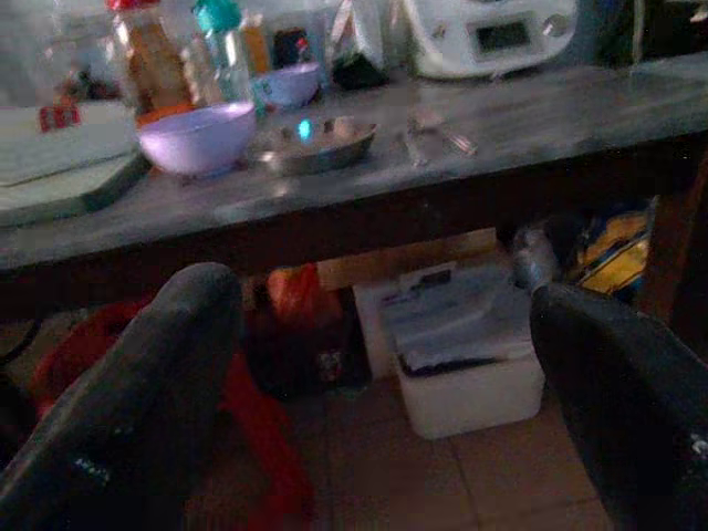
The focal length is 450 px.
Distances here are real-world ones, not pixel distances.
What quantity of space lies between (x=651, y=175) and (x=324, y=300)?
2.538 feet

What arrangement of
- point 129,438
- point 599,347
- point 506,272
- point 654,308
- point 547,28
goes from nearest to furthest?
point 129,438, point 599,347, point 654,308, point 547,28, point 506,272

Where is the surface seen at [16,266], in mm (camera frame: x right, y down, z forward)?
(-331, 1, 433)

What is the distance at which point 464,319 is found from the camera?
3.072ft

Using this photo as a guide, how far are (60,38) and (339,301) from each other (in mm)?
807

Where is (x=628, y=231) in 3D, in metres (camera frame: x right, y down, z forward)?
(0.532, -0.065, 0.880)

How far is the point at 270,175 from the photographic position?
498mm

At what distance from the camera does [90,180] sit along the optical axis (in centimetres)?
53.7

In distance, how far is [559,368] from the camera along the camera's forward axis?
92 mm

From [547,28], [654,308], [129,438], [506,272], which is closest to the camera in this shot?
[129,438]

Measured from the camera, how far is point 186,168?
513 mm

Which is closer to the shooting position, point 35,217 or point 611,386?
point 611,386

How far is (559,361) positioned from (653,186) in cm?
50.0

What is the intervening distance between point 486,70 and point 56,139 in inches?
26.01

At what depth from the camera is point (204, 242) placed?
0.449 m

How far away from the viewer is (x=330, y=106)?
813mm

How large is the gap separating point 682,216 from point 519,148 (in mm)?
279

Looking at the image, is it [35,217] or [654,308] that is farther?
[654,308]

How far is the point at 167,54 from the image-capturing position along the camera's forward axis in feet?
2.928

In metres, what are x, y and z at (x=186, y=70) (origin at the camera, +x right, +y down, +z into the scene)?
(-0.345, -0.392, 0.900)

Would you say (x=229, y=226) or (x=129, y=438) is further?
(x=229, y=226)

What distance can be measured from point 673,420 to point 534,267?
1027 mm

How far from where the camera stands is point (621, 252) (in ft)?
2.879
